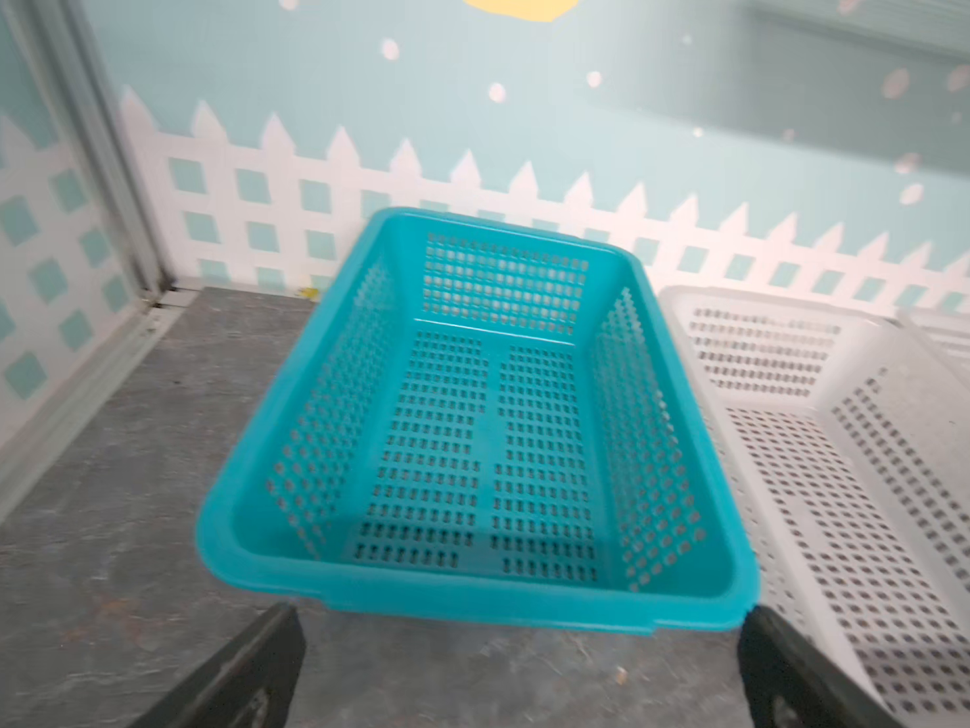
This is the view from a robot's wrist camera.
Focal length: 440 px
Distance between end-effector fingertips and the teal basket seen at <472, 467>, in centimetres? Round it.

I'd put it at 27 centimetres.

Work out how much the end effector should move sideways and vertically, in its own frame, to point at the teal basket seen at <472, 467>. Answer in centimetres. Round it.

You'd move 3 centimetres to the left and 13 centimetres down.

